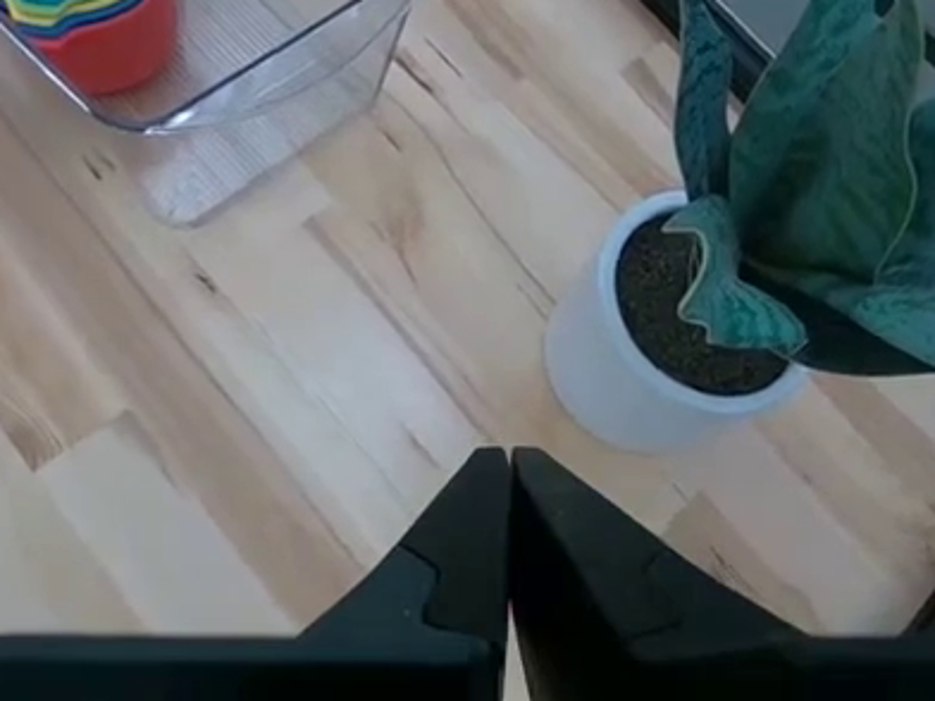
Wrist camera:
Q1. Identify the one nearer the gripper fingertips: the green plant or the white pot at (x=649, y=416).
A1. The green plant

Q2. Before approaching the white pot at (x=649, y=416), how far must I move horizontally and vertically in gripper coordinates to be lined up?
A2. 7.4 cm to the right, 7.9 cm down

